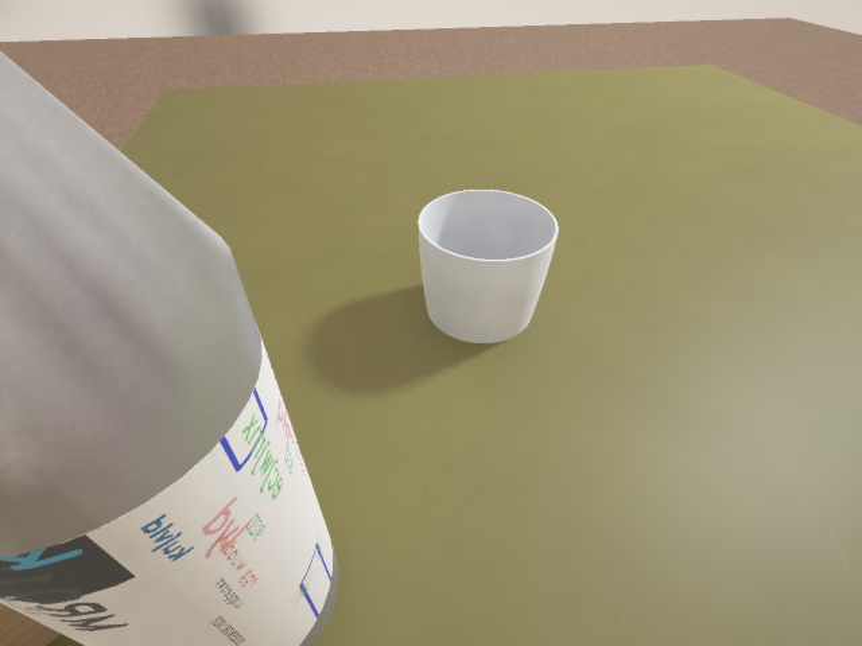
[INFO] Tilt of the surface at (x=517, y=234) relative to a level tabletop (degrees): 86°
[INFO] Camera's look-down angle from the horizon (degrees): 43°
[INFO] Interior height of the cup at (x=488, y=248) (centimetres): 6.0 cm
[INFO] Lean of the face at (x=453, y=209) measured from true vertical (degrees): 2°
